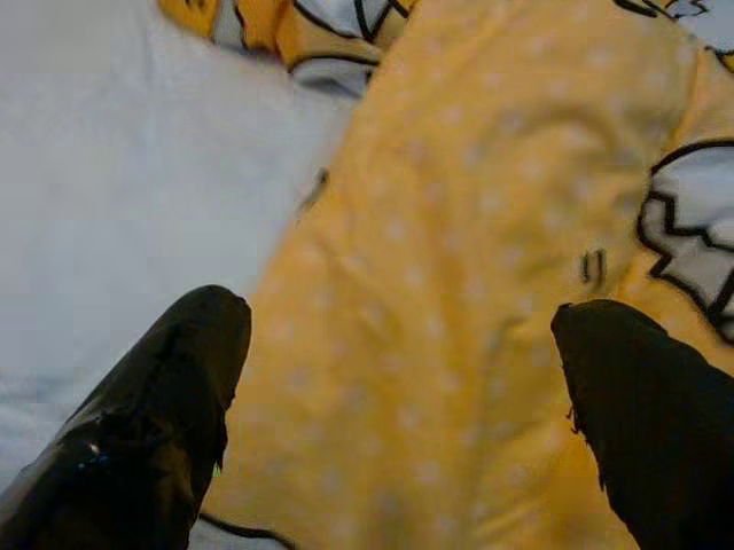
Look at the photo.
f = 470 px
* **the spot at (151, 120) vs the spot at (284, 464) depth delta (cm):** 11.9
* **the spot at (328, 34) vs the spot at (535, 285) depth delta (cm):** 13.0
* **3D dist the spot at (200, 194) to the spot at (535, 285) (cm):** 22.2
* **the spot at (216, 199) distance from lens (cm):** 31.2
* **depth reading for the spot at (407, 434) (cm):** 22.4
